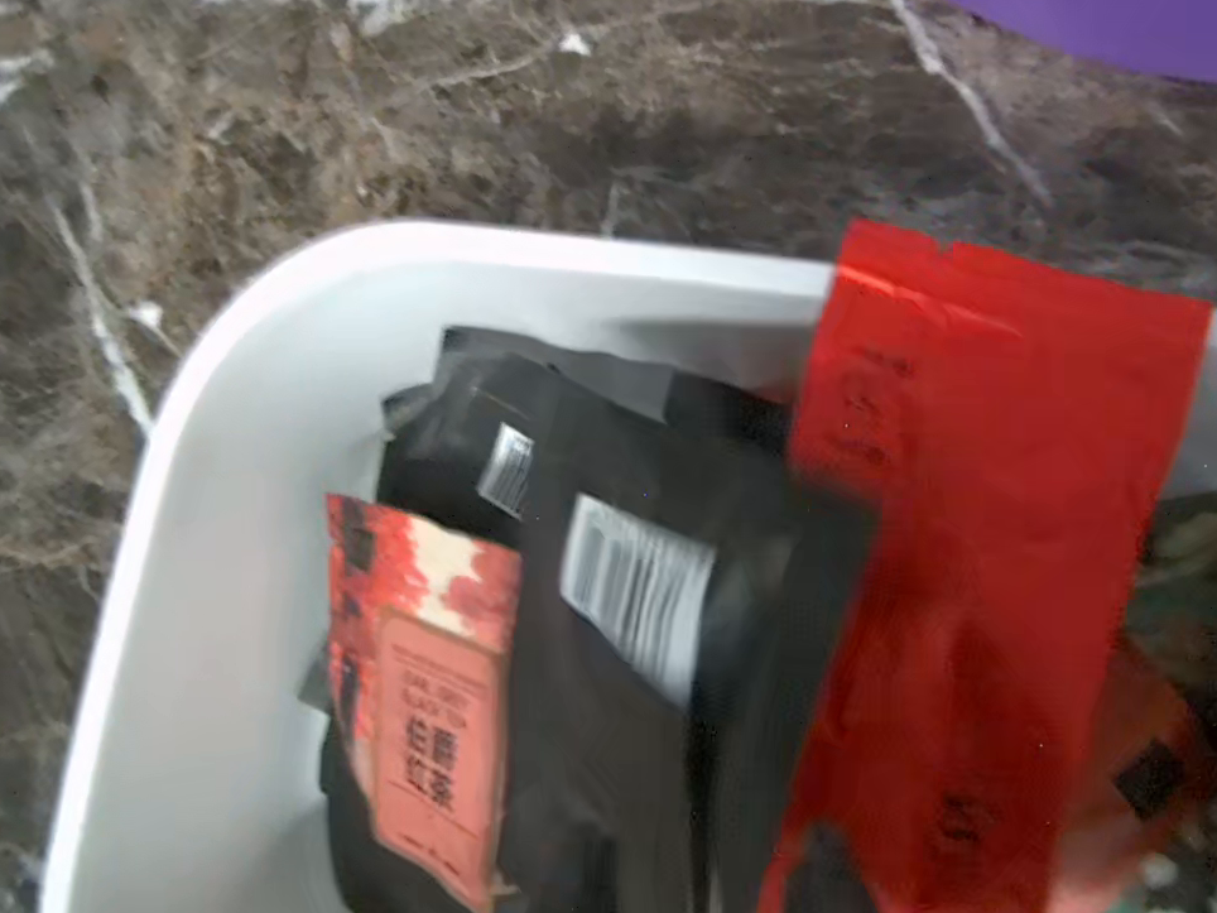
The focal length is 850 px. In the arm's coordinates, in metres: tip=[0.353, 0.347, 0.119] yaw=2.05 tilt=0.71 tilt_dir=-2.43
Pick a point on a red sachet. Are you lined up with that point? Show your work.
Red sachet: at (995, 507)
Spot straight below the gripper: (724, 798)
Offset right in the image ≈ 0.039 m
Offset up in the image ≈ 0.037 m
Image right, in the arm's axes = (cos(yaw), sin(yaw)) = (cos(2.05), sin(2.05)) = (-0.461, 0.887)
Image up, in the arm's axes = (-sin(yaw), cos(yaw)) = (-0.887, -0.461)
Move = offset right × image right + offset up × image up = 0.039 × (-0.461, 0.887) + 0.037 × (-0.887, -0.461) = (-0.051, 0.018) m
Goal = tip + move = (0.353, 0.347) + (-0.051, 0.018) = (0.302, 0.365) m
Distance to move = √((-0.051)² + 0.018²) = 0.054 m
Lined up (within 0.02 m)? 0.054 ≥ 0.02, so no
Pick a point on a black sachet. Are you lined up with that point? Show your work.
Black sachet: at (669, 642)
Spot straight below the gripper: (724, 798)
Offset right in the image ≈ -0.008 m
Offset up in the image ≈ 0.019 m
Image right, in the arm's axes = (cos(yaw), sin(yaw)) = (cos(2.05), sin(2.05)) = (-0.461, 0.887)
Image up, in the arm's axes = (-sin(yaw), cos(yaw)) = (-0.887, -0.461)
Move = offset right × image right + offset up × image up = -0.008 × (-0.461, 0.887) + 0.019 × (-0.887, -0.461) = (-0.013, -0.016) m
Goal = tip + move = (0.353, 0.347) + (-0.013, -0.016) = (0.340, 0.331) m
Distance to move = √((-0.013)² + (-0.016)²) = 0.021 m
Lined up (within 0.02 m)? 0.021 ≥ 0.02, so no
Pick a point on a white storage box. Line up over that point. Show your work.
White storage box: at (226, 428)
Spot straight below the gripper: (724, 798)
Offset right in the image ≈ -0.100 m
Offset up in the image ≈ 0.053 m
Image right, in the arm's axes = (cos(yaw), sin(yaw)) = (cos(2.05), sin(2.05)) = (-0.461, 0.887)
Image up, in the arm's axes = (-sin(yaw), cos(yaw)) = (-0.887, -0.461)
Move = offset right × image right + offset up × image up = -0.100 × (-0.461, 0.887) + 0.053 × (-0.887, -0.461) = (-0.001, -0.113) m
Goal = tip + move = (0.353, 0.347) + (-0.001, -0.113) = (0.352, 0.234) m
Distance to move = √((-0.001)² + (-0.113)²) = 0.113 m
Lined up before the move (within 0.02 m)? 0.113 ≥ 0.02, so no
